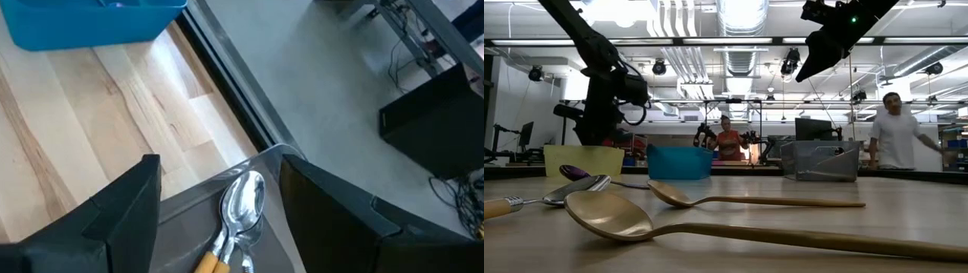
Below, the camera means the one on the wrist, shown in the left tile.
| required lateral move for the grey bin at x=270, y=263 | right |
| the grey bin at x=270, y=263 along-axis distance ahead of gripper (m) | 0.169 |
